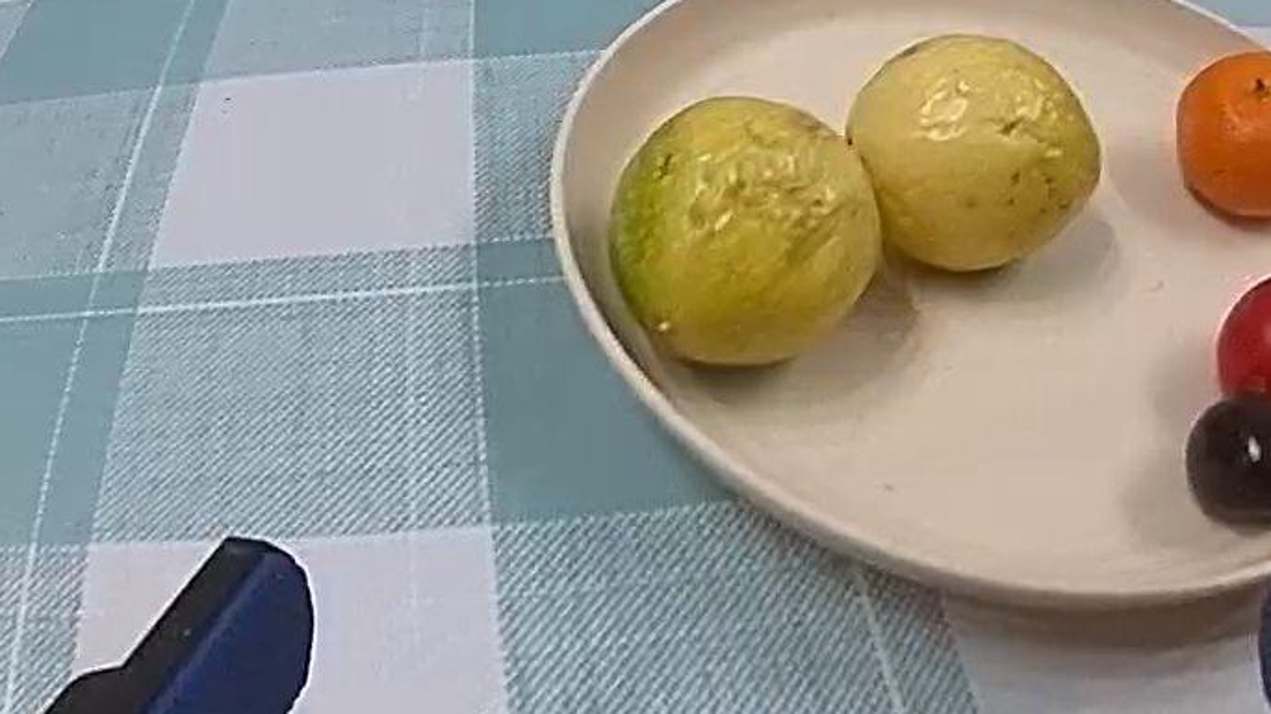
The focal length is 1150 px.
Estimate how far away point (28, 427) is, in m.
0.189
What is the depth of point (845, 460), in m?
0.202
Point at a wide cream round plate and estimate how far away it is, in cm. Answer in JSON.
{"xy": [984, 434], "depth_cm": 20.9}
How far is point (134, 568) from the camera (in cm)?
17.1
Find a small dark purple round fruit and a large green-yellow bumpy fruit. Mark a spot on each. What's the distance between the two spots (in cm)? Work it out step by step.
Small dark purple round fruit: pixel (1253, 451), depth ≈ 18.3 cm
Large green-yellow bumpy fruit: pixel (737, 217), depth ≈ 18.6 cm
Difference across the image ≈ 9.8 cm
Depth difference = 18.6 − 18.3 = 0.3 cm
Straight-line distance = √(difference across the image² + depth difference²) = √(9.8² + 0.3²) = 9.8 cm
